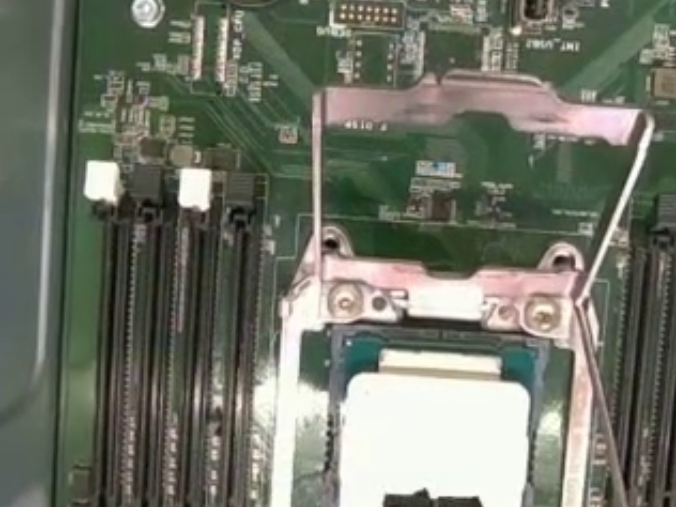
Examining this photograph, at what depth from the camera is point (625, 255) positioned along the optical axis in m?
0.200

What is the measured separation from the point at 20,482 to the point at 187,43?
0.109 m

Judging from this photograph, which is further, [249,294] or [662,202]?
[249,294]

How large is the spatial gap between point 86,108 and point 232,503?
10.2 cm

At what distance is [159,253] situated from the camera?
0.203 meters

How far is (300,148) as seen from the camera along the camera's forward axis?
7.95 inches

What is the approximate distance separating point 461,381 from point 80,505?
0.098 metres

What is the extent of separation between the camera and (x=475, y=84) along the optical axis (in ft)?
0.467

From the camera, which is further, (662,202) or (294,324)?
(294,324)

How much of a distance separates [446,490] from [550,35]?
110mm

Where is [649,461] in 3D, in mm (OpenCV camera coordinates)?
(76, 51, 205)

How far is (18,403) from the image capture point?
0.641ft

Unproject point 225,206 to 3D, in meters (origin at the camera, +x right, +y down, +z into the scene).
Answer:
(-0.025, -0.011, 0.194)

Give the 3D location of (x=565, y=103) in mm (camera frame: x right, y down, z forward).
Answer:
(41, -27, 147)

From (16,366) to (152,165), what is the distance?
5.4 centimetres

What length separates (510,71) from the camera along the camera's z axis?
0.639 ft

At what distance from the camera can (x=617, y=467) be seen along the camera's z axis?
0.676ft

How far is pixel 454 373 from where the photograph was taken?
20.0 centimetres

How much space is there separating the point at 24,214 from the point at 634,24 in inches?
5.77

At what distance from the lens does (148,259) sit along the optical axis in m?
0.204
